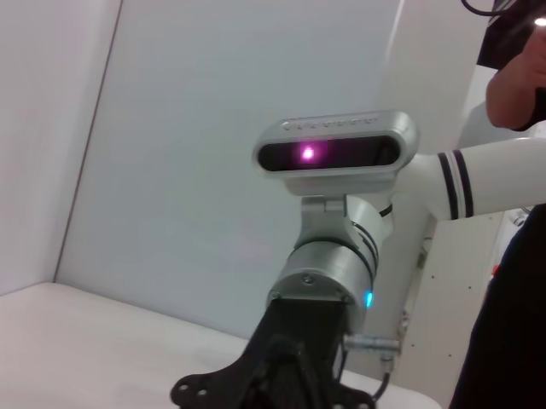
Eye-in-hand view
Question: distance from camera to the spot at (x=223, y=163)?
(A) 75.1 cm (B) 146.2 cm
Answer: (A) 75.1 cm

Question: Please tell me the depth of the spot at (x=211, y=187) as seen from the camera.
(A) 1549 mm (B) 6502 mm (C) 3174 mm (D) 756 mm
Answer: (D) 756 mm

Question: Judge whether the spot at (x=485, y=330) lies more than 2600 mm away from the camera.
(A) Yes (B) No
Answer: (B) No

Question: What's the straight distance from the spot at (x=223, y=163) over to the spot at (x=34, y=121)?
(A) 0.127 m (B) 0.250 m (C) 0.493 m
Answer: (B) 0.250 m

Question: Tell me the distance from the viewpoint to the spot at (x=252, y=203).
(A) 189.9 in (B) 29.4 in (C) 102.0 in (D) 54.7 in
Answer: (B) 29.4 in

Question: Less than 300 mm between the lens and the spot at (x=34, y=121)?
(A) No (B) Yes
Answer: (A) No

